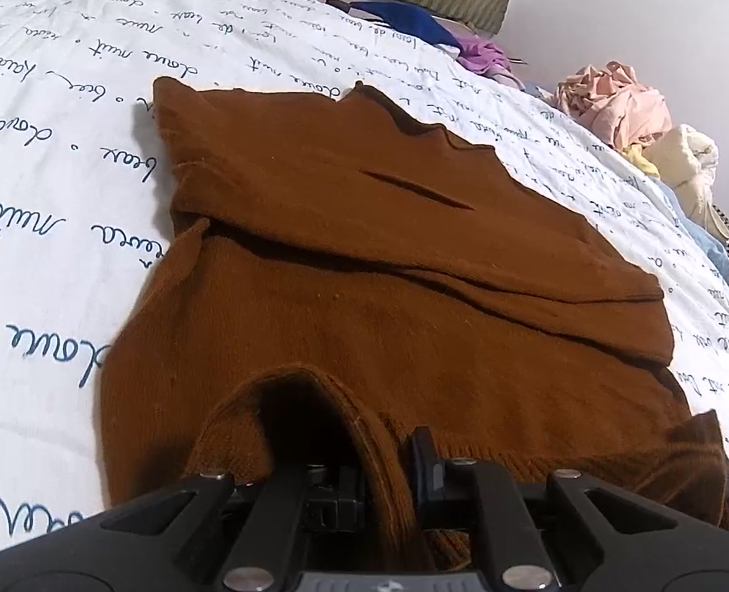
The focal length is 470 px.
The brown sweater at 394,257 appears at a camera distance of 26 centimeters.
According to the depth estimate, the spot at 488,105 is 62 centimeters from the camera.
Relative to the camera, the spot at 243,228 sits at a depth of 22 centimeters.
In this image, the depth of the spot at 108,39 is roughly 31 centimeters.
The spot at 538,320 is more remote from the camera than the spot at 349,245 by 5 centimeters.
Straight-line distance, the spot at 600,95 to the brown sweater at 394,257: 115 centimeters.
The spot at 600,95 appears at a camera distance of 108 centimeters.
